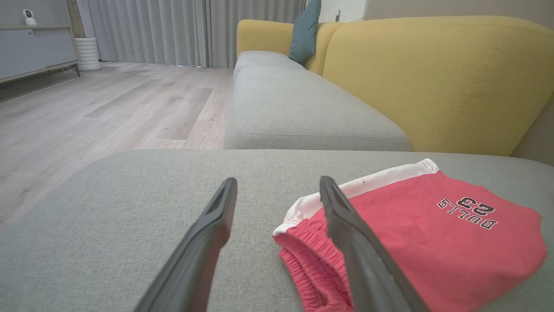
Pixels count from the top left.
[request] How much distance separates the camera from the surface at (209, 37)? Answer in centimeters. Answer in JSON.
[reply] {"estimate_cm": 314.0}
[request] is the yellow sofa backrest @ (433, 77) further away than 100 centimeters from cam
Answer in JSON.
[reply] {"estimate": false}
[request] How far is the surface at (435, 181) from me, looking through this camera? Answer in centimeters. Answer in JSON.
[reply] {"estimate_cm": 30.3}
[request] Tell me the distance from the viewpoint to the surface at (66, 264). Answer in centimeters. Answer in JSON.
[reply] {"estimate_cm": 18.2}
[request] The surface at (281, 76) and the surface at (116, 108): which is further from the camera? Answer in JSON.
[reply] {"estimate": "surface at (116, 108)"}
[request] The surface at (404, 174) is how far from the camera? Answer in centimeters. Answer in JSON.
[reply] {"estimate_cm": 30.2}
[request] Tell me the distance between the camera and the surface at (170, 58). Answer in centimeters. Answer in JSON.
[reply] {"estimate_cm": 320.6}
